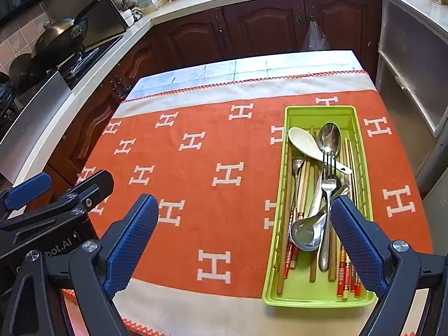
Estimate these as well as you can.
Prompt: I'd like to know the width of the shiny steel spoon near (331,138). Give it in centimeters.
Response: 3.8 cm.

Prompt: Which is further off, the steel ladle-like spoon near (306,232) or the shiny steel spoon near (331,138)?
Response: The shiny steel spoon.

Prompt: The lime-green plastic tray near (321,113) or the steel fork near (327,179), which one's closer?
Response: The steel fork.

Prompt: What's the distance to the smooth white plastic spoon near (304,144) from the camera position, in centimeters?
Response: 35.3 cm.

